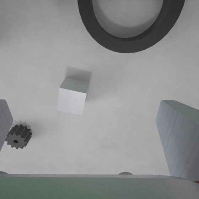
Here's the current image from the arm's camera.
- Please compare the gear @ x=19, y=136 and point x=181, y=51 and say which is nearer to the camera.
- point x=181, y=51
- Determine whether point x=125, y=36 is located at a distance greater than 0.3 m from the camera. Write 1 for yes and 0 for no.
- 0
- What distance separates point x=78, y=35 from the camera?
- about 0.183 m
